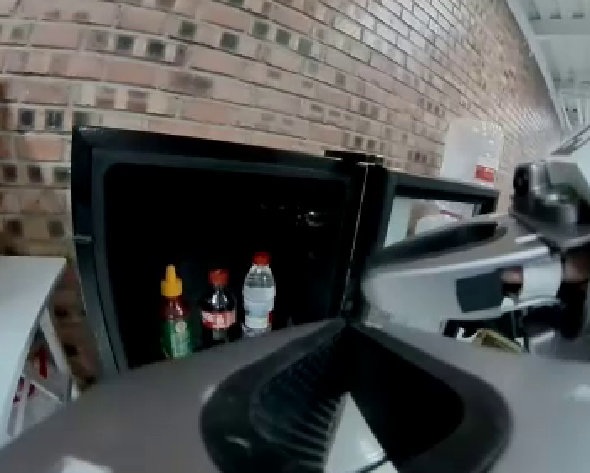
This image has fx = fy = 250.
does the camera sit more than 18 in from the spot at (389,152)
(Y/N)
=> Y
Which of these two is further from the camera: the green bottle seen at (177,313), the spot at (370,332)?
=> green bottle seen at (177,313)
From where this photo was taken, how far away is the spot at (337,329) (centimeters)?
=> 10.4
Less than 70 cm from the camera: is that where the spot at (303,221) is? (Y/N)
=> Y
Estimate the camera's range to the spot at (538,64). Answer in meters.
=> 1.478
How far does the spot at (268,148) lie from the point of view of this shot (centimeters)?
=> 30.0
